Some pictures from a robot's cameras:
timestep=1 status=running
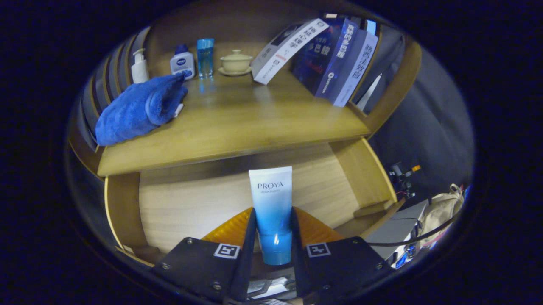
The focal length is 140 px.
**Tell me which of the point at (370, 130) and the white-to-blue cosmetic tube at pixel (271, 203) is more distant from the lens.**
point at (370, 130)

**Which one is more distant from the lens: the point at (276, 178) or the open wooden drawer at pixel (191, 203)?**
open wooden drawer at pixel (191, 203)

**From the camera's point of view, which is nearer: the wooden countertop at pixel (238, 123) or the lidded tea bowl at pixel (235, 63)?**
wooden countertop

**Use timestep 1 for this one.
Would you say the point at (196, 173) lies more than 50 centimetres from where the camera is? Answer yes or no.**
no

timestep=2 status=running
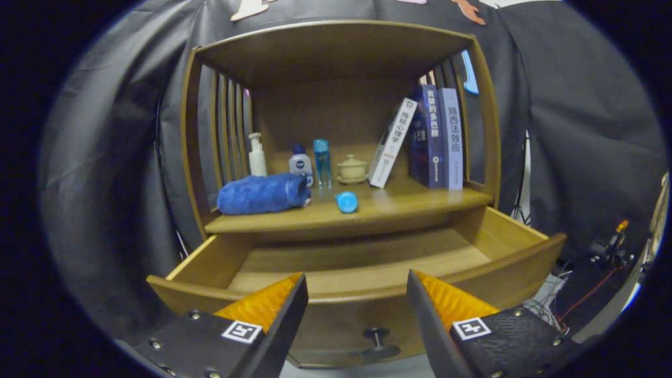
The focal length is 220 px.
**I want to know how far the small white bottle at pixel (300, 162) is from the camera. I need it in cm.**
58.0

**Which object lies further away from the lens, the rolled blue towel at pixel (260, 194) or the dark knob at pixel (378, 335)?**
rolled blue towel

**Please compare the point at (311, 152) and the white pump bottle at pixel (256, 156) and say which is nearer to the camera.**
white pump bottle at pixel (256, 156)

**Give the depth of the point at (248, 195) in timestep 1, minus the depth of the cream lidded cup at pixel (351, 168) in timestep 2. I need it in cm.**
-30.2

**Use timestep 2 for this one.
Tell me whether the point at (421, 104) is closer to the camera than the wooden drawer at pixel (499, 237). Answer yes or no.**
no

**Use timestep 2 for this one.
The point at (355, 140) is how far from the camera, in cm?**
64.4

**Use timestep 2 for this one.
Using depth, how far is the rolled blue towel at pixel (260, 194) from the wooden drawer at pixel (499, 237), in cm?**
43.0

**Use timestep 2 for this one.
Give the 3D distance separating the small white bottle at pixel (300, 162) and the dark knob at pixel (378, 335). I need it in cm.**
50.4

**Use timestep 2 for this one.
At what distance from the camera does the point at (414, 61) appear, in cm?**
44.6

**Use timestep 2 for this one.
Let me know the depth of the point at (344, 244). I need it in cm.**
46.5

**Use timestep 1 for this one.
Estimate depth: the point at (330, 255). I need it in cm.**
5.3

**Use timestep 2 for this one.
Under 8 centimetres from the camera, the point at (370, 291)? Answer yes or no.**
no

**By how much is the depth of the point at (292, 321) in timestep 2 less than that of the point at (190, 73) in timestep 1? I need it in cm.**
14.4

